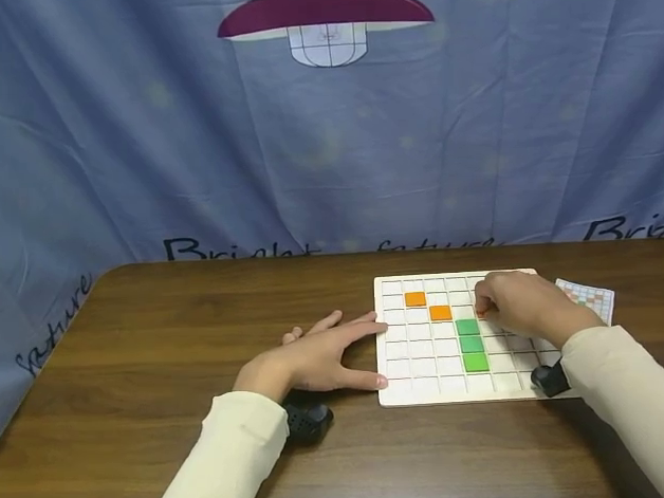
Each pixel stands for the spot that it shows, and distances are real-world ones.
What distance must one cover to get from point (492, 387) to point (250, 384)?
257mm

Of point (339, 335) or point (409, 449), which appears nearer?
point (409, 449)

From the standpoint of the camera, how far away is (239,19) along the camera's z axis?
1.631 ft

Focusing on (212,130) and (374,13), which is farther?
(212,130)

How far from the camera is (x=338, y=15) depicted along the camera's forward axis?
1.626ft

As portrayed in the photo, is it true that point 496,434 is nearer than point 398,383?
Yes

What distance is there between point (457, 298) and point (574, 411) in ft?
0.676

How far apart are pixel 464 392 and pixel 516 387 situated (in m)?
0.057

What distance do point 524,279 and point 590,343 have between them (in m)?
0.125

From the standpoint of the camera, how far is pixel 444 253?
72.5 centimetres

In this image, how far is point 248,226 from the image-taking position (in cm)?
71.3

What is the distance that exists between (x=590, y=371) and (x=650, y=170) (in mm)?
384

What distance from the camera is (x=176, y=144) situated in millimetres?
616

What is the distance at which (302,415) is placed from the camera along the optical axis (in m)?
0.477

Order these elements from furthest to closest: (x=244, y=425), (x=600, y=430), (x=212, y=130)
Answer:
(x=212, y=130)
(x=600, y=430)
(x=244, y=425)

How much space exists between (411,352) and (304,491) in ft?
0.673

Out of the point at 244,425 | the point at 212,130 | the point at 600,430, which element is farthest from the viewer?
the point at 212,130

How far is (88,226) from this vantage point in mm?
699

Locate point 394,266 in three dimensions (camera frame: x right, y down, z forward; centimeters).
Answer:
(9.1, 2.9, 70.9)

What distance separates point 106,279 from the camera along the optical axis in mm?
755

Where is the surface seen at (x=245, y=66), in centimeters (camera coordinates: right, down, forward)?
(-8.5, -20.2, 52.8)

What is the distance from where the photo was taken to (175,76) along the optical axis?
0.549m

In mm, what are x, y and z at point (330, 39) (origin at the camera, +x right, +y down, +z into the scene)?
(0, -230, 516)
